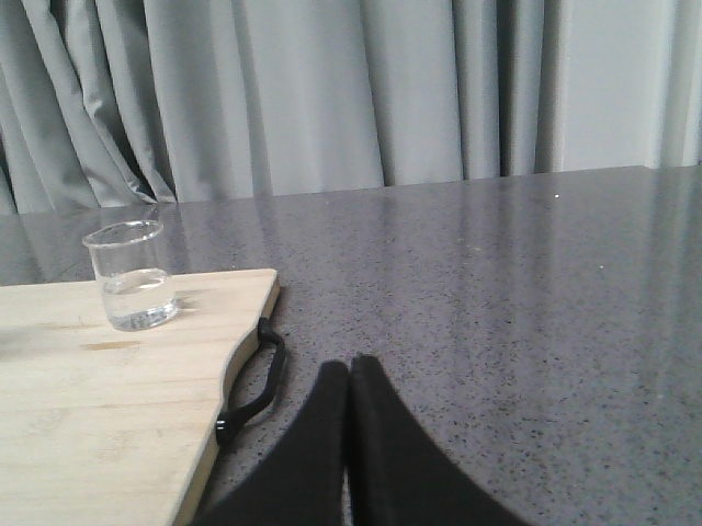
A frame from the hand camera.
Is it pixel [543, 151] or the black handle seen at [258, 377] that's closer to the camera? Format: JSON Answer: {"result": "black handle seen at [258, 377]"}
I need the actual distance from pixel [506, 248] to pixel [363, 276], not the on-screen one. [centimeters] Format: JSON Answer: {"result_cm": 14}
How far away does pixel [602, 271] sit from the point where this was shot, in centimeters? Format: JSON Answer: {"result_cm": 42}
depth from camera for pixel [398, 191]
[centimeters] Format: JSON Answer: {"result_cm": 73}
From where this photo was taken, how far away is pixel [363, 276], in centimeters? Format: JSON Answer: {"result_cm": 45}
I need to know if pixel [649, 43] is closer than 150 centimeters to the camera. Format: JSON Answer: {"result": true}
